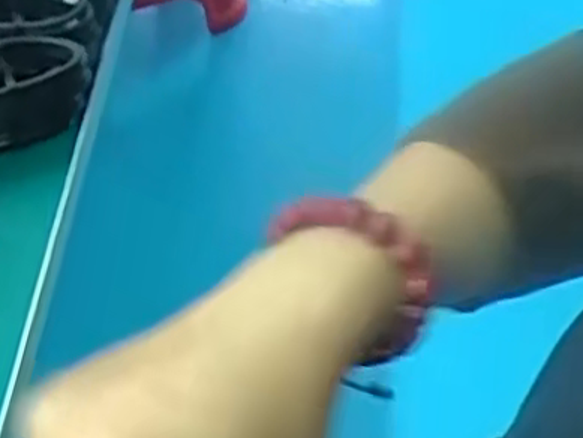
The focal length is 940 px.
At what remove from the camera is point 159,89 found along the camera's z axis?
4.670ft

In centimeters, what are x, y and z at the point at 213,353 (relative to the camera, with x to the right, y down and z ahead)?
(-1.9, 3.3, 23.1)

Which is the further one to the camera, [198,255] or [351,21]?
[198,255]

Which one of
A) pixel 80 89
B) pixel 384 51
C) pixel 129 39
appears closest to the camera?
pixel 80 89

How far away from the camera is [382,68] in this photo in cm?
151.6

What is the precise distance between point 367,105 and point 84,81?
1141mm

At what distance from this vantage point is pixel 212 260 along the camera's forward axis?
1642 millimetres

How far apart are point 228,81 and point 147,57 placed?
0.137 metres

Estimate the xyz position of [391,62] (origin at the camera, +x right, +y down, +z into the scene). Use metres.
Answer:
(0.161, -0.251, 1.510)

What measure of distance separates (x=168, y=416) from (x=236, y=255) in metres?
1.422

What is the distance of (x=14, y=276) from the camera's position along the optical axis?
51.1cm

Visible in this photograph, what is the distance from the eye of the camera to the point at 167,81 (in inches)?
55.90

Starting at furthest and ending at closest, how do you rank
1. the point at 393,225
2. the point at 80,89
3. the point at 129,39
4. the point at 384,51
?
1. the point at 384,51
2. the point at 129,39
3. the point at 80,89
4. the point at 393,225

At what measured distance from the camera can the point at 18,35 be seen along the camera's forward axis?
45.7 centimetres

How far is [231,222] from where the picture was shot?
5.330 feet

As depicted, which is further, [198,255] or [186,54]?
[198,255]

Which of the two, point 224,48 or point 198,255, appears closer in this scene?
point 224,48

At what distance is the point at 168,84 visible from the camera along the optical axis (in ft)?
4.665

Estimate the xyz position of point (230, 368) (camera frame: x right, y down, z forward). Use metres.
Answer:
(-0.015, 0.037, 0.230)

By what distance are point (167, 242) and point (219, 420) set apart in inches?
53.22

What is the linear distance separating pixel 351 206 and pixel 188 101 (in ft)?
3.958

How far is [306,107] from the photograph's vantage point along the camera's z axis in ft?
5.051

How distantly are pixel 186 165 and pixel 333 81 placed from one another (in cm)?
27.5
